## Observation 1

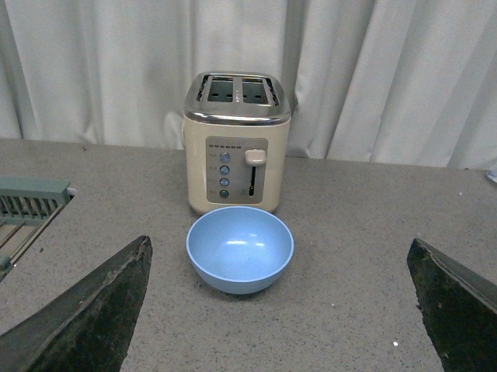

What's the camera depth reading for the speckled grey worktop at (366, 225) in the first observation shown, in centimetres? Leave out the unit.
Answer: 52.6
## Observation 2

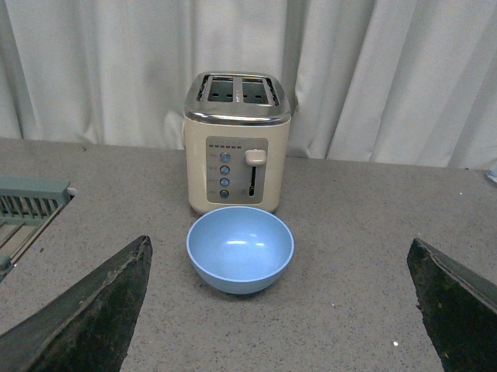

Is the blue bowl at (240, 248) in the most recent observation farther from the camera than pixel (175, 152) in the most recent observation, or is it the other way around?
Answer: pixel (175, 152) in the most recent observation
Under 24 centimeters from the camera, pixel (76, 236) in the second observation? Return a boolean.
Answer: false
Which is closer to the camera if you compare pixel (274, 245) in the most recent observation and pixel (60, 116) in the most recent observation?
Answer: pixel (274, 245) in the most recent observation
